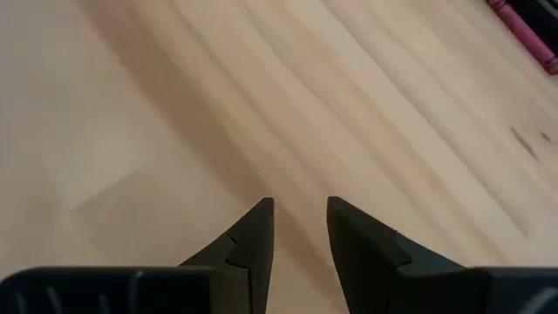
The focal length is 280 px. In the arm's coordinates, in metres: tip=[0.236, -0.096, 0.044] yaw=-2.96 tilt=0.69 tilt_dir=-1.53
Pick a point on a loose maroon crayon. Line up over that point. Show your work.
Loose maroon crayon: at (526, 35)
Going straight down, the gripper lands at: (284, 222)
Error right in the picture ≈ 0.195 m
Error up in the picture ≈ 0.150 m
Picture right, in the arm's axes = (cos(yaw), sin(yaw)) = (cos(-2.96), sin(-2.96)) = (-0.984, -0.181)
Picture up, in the arm's axes = (-sin(yaw), cos(yaw)) = (0.181, -0.984)
Move = error right × picture right + error up × picture up = 0.195 × (-0.984, -0.181) + 0.150 × (0.181, -0.984) = (-0.165, -0.183) m
Goal = tip + move = (0.236, -0.096) + (-0.165, -0.183) = (0.071, -0.279) m
Length of the move = √((-0.165)² + (-0.183)²) = 0.246 m
Lined up before the move (within 0.02 m)? 0.246 ≥ 0.02, so no
